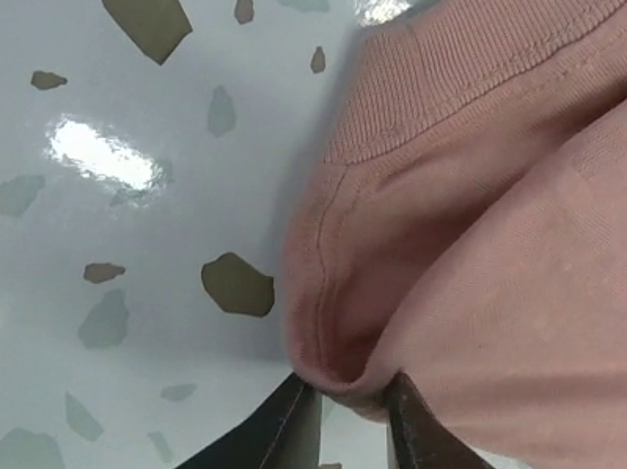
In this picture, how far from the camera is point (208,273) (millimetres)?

146 mm

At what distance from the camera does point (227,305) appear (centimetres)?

14.9 cm

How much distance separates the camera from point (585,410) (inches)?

6.3 in

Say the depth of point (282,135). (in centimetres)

13.6 cm

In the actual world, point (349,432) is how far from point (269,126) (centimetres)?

8.6 cm

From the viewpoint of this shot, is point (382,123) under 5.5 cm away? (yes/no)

no

